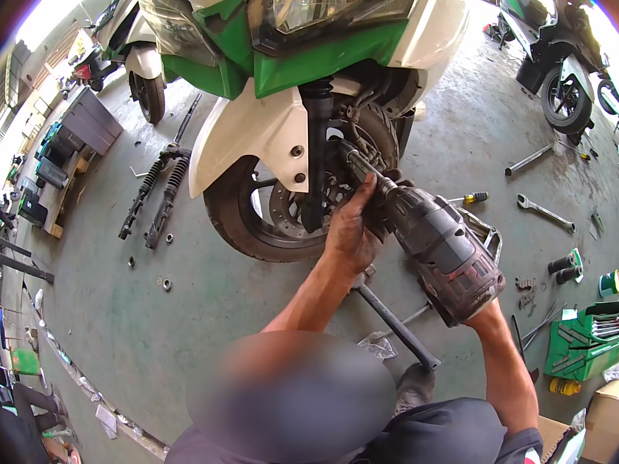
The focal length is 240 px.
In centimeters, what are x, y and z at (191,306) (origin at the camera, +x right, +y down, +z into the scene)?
(-39.6, 24.3, 69.1)

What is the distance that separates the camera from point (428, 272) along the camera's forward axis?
0.649 feet

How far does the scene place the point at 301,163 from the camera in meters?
0.34

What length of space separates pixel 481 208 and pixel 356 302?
526mm

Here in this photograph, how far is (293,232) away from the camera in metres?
0.52

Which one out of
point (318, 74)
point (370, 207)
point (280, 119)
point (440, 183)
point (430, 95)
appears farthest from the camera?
point (430, 95)

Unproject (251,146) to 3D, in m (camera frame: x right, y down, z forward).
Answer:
(-0.082, -0.121, 0.314)

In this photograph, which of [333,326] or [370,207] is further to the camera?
[333,326]

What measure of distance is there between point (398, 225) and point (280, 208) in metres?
0.27

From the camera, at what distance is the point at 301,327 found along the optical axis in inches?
11.84

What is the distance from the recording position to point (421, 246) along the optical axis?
0.20m

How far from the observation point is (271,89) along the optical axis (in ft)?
0.62

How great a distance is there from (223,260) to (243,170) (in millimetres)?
418

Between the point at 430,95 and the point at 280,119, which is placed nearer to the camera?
the point at 280,119

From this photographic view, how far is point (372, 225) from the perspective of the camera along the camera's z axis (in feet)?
1.06

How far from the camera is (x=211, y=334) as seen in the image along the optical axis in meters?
0.65

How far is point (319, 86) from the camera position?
0.930 feet

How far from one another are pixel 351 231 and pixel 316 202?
0.16 meters

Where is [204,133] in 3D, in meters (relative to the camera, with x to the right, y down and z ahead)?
(-0.177, -0.167, 0.347)

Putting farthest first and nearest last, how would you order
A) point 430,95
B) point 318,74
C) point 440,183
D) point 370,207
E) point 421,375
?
point 430,95 → point 440,183 → point 421,375 → point 370,207 → point 318,74

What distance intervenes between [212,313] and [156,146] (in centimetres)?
93.8

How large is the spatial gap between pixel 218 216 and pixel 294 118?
0.24 metres
